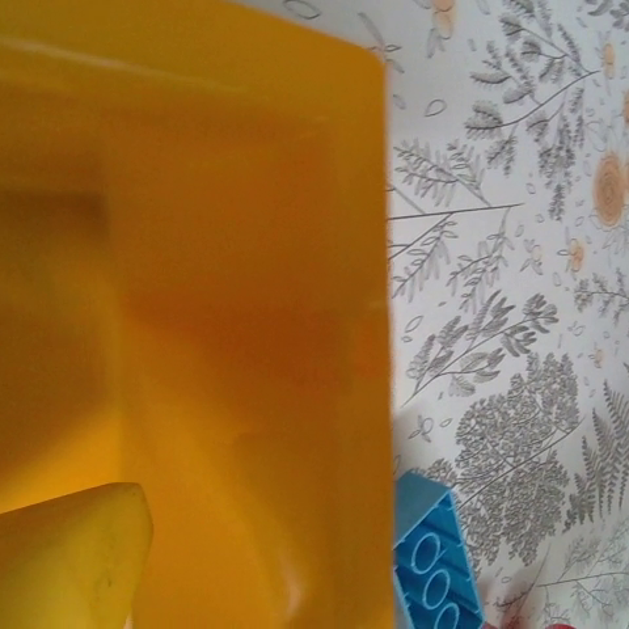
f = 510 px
[request] How much up or down, in gripper terms, separates the jaws' aim from the blue brick @ (437, 595), in centimetres? No need to be exact.
[reply] Down: 9 cm.
[request] Do we move right or left to line up with the blue brick @ (437, 595)?
[reply] Right.
[request] How far should I advance the hand so its fingertips are level with the blue brick @ (437, 595), in centimetres? No need to be exact.
[reply] About 4 cm.
